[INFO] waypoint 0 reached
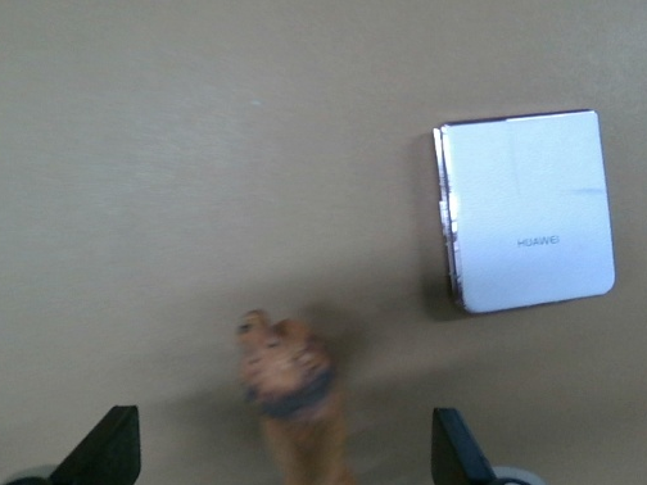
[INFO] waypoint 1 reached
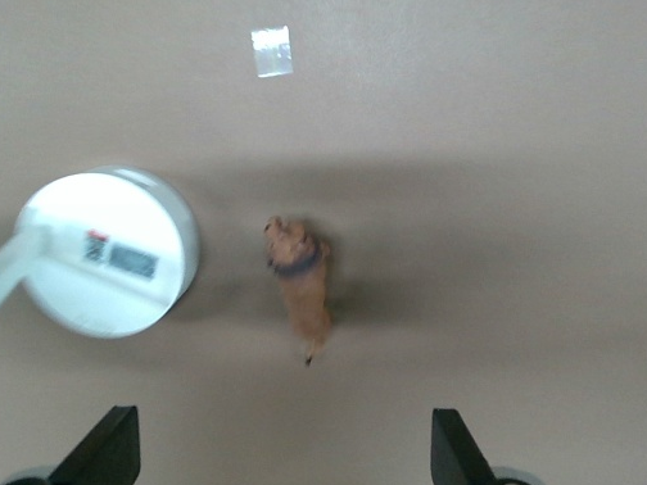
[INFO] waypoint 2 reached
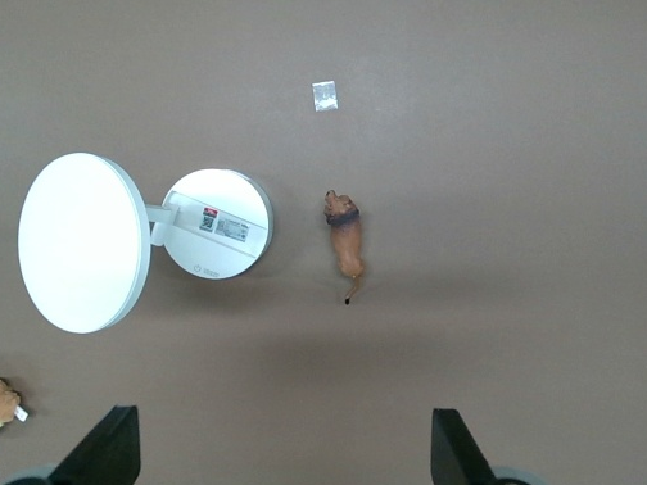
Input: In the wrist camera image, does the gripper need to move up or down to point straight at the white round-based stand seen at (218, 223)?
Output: up
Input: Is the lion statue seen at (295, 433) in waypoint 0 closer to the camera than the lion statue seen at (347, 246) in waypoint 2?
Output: yes
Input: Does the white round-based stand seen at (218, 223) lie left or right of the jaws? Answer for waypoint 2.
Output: left
